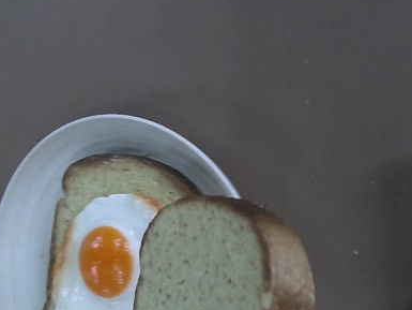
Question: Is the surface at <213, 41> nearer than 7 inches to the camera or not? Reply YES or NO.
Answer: NO

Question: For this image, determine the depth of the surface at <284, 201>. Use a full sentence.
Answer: Looking through the camera, the surface at <284, 201> is about 261 millimetres away.

